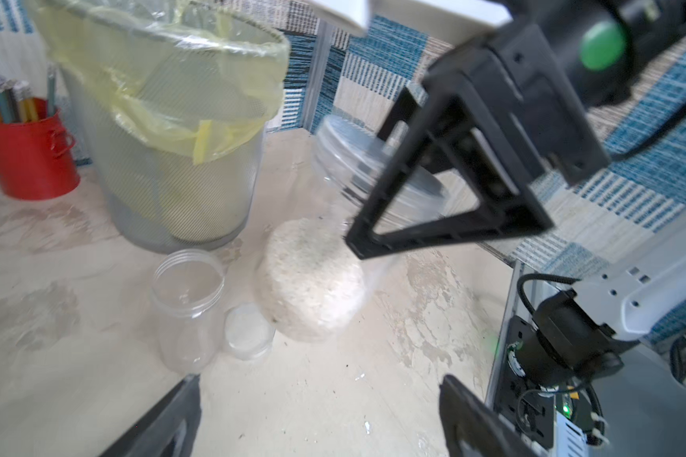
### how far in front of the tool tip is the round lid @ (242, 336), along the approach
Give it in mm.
~166 mm

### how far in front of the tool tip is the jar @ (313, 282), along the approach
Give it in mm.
~65 mm

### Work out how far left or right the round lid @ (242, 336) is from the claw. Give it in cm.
left: 9.9 cm

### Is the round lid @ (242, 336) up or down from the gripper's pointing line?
down

